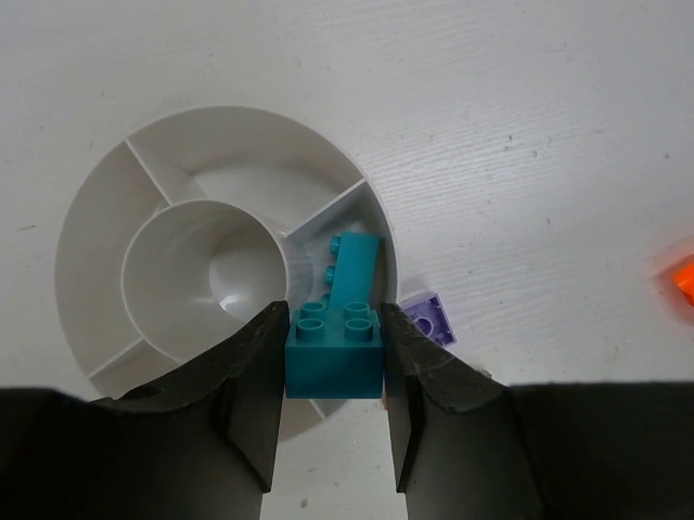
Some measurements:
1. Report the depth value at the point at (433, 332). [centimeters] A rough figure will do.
25
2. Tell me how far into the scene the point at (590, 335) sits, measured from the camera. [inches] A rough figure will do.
11
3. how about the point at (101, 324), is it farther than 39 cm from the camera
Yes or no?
no
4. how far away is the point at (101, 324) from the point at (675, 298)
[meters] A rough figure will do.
0.33
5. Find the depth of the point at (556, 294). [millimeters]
271
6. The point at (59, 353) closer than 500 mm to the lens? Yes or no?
yes
